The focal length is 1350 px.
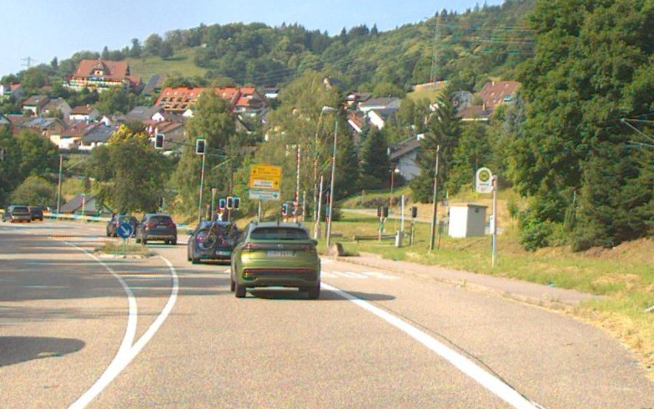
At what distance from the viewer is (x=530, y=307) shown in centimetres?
2572

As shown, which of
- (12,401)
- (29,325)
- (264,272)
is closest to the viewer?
(12,401)

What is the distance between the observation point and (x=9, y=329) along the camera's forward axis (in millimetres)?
19051

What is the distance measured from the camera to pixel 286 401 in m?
11.7

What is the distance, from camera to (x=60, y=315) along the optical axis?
21690 millimetres

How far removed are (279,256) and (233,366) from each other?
1164 centimetres

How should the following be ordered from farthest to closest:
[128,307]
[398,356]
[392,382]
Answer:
[128,307]
[398,356]
[392,382]

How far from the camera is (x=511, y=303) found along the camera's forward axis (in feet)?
89.3

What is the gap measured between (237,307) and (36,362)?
9461 millimetres

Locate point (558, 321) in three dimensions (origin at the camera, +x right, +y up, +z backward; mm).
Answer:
(3846, -1857, -22317)

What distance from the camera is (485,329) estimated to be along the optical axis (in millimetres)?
20084

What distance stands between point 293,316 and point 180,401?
10.4 meters

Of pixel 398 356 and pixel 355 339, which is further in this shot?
pixel 355 339

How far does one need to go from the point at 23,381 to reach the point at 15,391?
808 millimetres

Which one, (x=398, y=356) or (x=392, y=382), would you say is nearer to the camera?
(x=392, y=382)

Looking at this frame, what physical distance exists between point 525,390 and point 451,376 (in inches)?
48.5

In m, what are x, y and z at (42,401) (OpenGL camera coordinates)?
(-2.44, -1.61, -11.60)

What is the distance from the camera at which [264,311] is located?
75.8 ft

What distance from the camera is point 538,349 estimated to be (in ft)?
56.9

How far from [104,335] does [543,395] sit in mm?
7676

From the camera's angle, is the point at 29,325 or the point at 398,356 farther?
the point at 29,325

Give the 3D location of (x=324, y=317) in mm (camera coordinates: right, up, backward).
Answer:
(-44, -1747, -21771)

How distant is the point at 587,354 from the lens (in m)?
16.8
